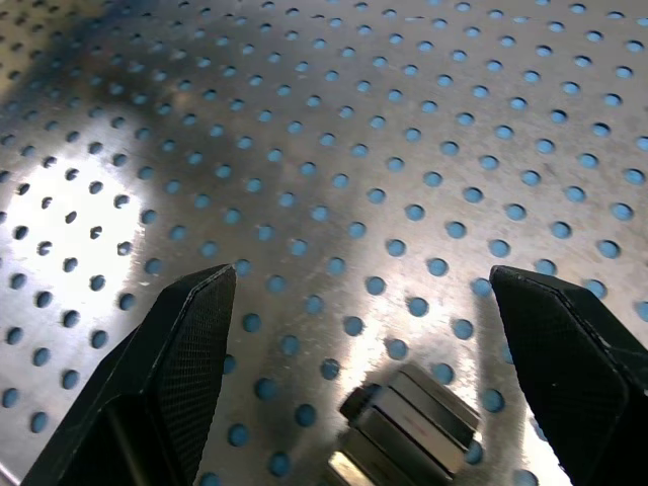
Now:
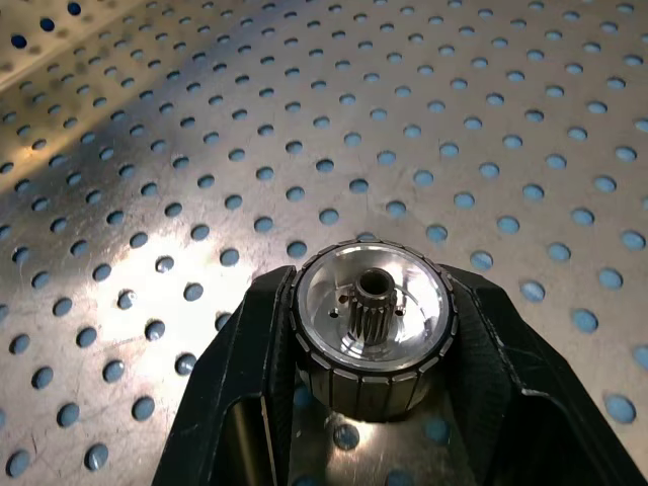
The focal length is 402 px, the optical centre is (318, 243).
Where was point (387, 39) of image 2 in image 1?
out of view
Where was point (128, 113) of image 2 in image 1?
out of view
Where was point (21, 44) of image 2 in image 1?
out of view
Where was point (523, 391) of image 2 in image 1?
on the gripper
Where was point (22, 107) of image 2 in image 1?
out of view
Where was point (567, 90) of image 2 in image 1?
out of view
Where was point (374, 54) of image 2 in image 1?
out of view
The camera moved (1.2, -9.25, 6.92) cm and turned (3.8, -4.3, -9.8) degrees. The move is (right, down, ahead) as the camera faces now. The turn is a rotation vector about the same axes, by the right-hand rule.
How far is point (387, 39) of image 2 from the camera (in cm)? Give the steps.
In image 1: out of view, so can't triangulate
Estimated depth ≈ 17.4 cm
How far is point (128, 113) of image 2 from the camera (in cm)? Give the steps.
In image 1: out of view, so can't triangulate
Estimated depth ≈ 17.0 cm
